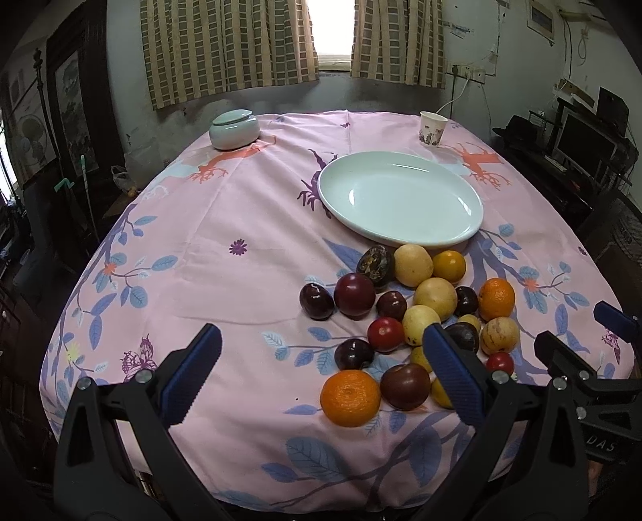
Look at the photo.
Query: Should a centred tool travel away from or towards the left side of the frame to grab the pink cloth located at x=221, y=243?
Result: towards
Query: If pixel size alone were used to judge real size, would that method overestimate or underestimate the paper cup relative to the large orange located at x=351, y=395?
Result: underestimate
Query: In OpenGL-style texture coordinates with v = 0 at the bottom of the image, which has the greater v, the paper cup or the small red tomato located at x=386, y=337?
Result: the paper cup
